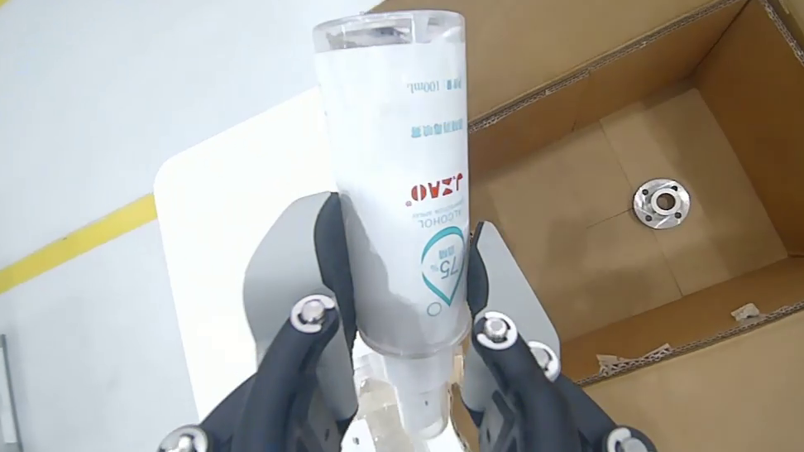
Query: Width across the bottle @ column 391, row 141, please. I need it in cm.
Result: 3.5 cm
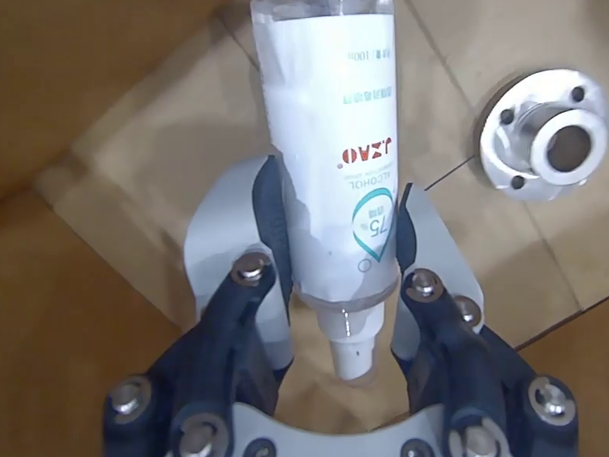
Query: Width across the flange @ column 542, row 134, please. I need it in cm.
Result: 4.9 cm
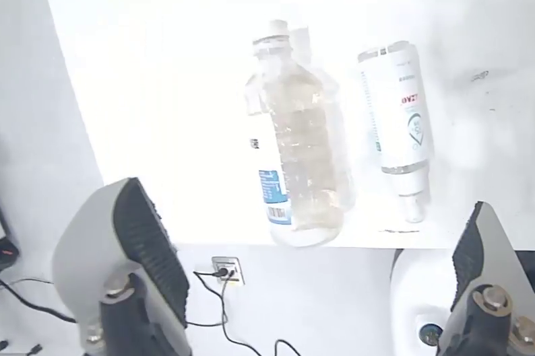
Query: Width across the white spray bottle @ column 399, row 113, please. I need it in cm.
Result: 4.2 cm
